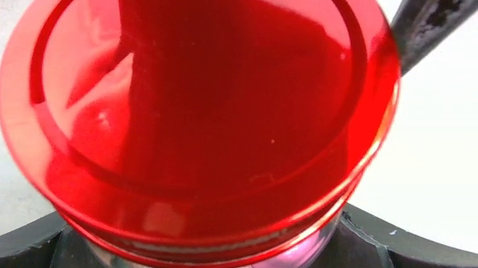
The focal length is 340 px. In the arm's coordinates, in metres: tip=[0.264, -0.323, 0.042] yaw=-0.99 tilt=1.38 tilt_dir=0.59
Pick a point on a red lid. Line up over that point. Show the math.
Red lid: pixel (204, 74)
Where the gripper would land: (210, 185)
Error right in the picture ≈ 0.008 m
Error up in the picture ≈ -0.020 m (as if seen from straight overhead; perspective puts the point's pixel above the landing spot)
Picture right, in the arm's axes = (cos(yaw), sin(yaw)) = (cos(-0.99), sin(-0.99)) = (0.549, -0.836)
Picture up, in the arm's axes = (-sin(yaw), cos(yaw)) = (0.836, 0.549)
Move = error right × picture right + error up × picture up = 0.008 × (0.549, -0.836) + (-0.020) × (0.836, 0.549) = (-0.012, -0.018) m
Goal = tip + move = (0.264, -0.323) + (-0.012, -0.018) = (0.252, -0.341) m
Distance to move = √((-0.012)² + (-0.018)²) = 0.022 m
Already lined up (within 0.02 m)? 0.022 ≥ 0.02, so no
